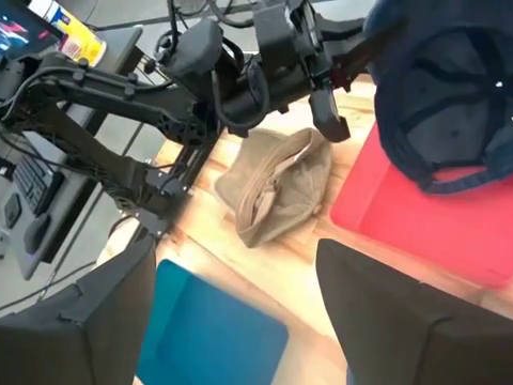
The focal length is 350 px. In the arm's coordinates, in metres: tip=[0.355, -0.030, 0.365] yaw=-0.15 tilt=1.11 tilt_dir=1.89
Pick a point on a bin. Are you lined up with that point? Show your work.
Bin: pixel (445, 226)
Spot straight below the gripper: (472, 364)
Gap right in the image ≈ 0.025 m, after correcting for the viewing angle (in raw pixels, the point is left of the landing spot)
Gap up in the image ≈ 0.144 m
Image right, in the arm's axes = (cos(yaw), sin(yaw)) = (cos(-0.15), sin(-0.15)) = (0.989, -0.149)
Image up, in the arm's axes = (-sin(yaw), cos(yaw)) = (0.149, 0.989)
Move = gap right * image right + gap up * image up = 0.025 * (0.989, -0.149) + 0.144 * (0.149, 0.989) = (0.046, 0.139) m
New position = tip + move = (0.355, -0.030) + (0.046, 0.139) = (0.401, 0.109) m
Distance to move = sqrt(0.046^2 + 0.139^2) = 0.146 m
Lined up (within 0.02 m)? 0.146 >= 0.02, so no
